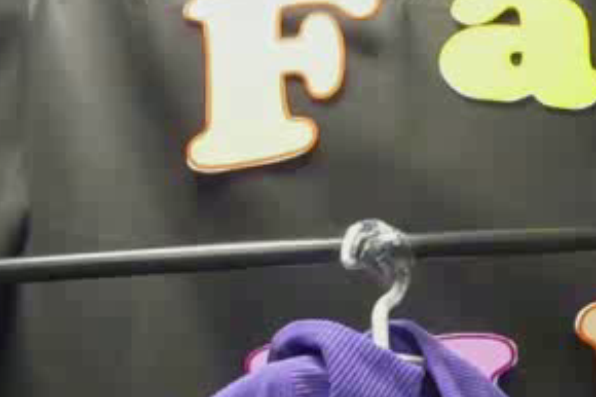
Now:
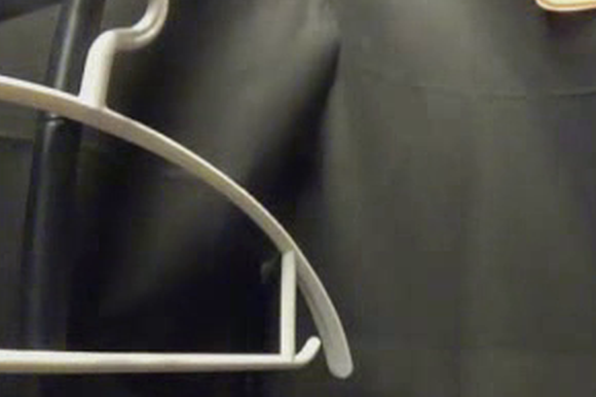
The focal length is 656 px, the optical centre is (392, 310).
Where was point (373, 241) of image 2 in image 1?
[56, 370]
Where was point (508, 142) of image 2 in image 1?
[156, 284]
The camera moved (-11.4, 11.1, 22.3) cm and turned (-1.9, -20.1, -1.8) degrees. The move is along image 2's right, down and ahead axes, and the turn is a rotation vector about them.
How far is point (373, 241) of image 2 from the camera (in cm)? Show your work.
In image 1: (56, 370)
Lens distortion: too large to triangulate
Depth by eye ≈ 58.7 cm
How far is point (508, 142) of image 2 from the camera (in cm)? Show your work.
In image 1: (156, 284)
Lens distortion: too large to triangulate
Depth by eye ≈ 58.9 cm
